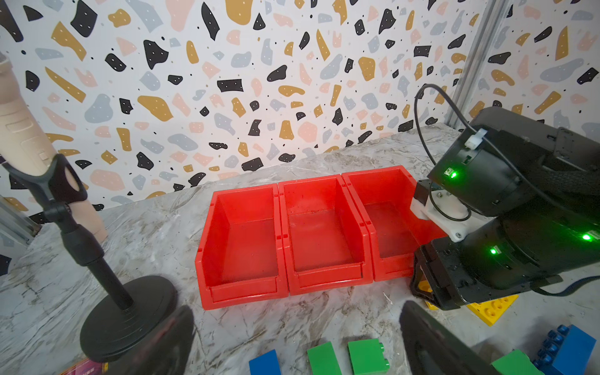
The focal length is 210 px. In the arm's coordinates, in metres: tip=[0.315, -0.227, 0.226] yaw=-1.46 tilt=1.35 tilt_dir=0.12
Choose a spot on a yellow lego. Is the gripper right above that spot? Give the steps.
Yellow lego: at (488, 310)
Going straight down, the gripper lands: below the picture
Offset right in the picture ≈ 0.243 m
Offset up in the picture ≈ 0.081 m
Picture right, in the arm's axes = (cos(yaw), sin(yaw)) = (cos(-1.46), sin(-1.46)) = (0.111, -0.994)
Picture up, in the arm's axes = (-sin(yaw), cos(yaw)) = (0.994, 0.111)
Move = offset right × picture right + offset up × picture up = 0.243 × (0.111, -0.994) + 0.081 × (0.994, 0.111) = (0.107, -0.233) m
New position = tip + move = (0.315, -0.227) + (0.107, -0.233) = (0.422, -0.460) m
Length of the move = √(0.107² + (-0.233)²) = 0.256 m
Lined up (within 0.02 m)? 0.256 ≥ 0.02, so no
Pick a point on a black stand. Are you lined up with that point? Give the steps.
Black stand: at (138, 303)
Going straight down, the gripper lands: below the picture
Offset right in the picture ≈ -0.235 m
Offset up in the picture ≈ 0.105 m
Picture right, in the arm's axes = (cos(yaw), sin(yaw)) = (cos(-1.46), sin(-1.46)) = (0.111, -0.994)
Picture up, in the arm's axes = (-sin(yaw), cos(yaw)) = (0.994, 0.111)
Move = offset right × picture right + offset up × picture up = -0.235 × (0.111, -0.994) + 0.105 × (0.994, 0.111) = (0.078, 0.245) m
New position = tip + move = (0.315, -0.227) + (0.078, 0.245) = (0.393, 0.018) m
Length of the move = √(0.078² + 0.245²) = 0.257 m
Lined up (within 0.02 m)? 0.257 ≥ 0.02, so no
